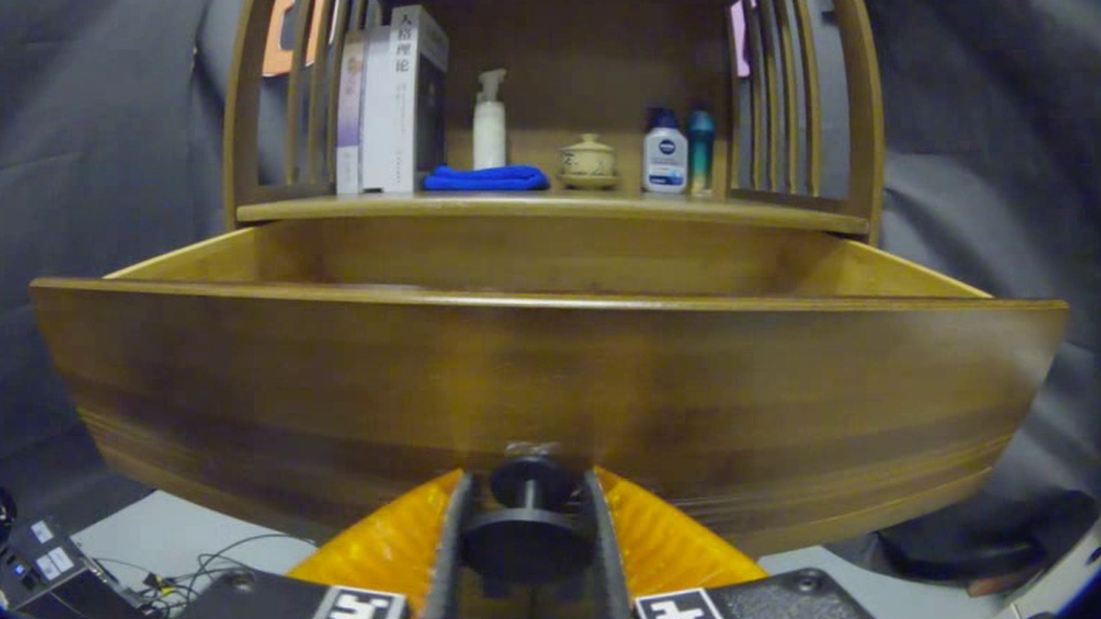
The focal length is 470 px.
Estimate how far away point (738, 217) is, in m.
0.32
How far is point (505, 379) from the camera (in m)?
0.13
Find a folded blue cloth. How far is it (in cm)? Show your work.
Pixel: (484, 181)
Opposite edges: (423, 179), (548, 179)
Apparent size = 548 - 423 = 125 px
Actual size: about 14.5 cm
Depth = focal length * actual size / apparent size = 470 * 14.5 / 125 = 54.5 cm
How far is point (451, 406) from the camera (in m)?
0.14
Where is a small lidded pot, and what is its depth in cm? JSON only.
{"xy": [589, 162], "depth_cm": 56.7}
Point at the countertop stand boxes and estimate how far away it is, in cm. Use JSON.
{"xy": [396, 102], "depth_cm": 46.9}
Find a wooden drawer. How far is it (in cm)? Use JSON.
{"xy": [549, 386], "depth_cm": 13.4}
